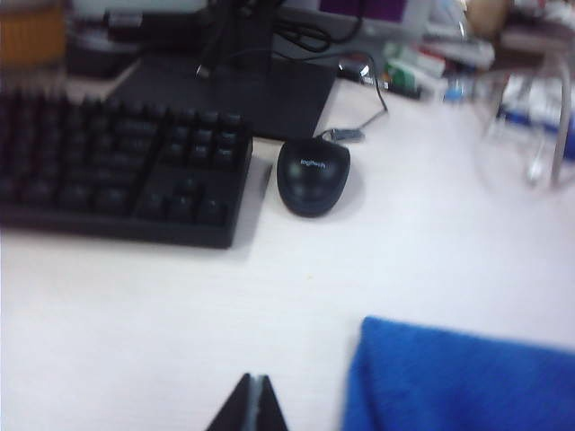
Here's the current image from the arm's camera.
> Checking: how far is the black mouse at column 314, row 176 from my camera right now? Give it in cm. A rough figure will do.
about 32 centimetres
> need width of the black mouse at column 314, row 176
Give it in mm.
about 60 millimetres
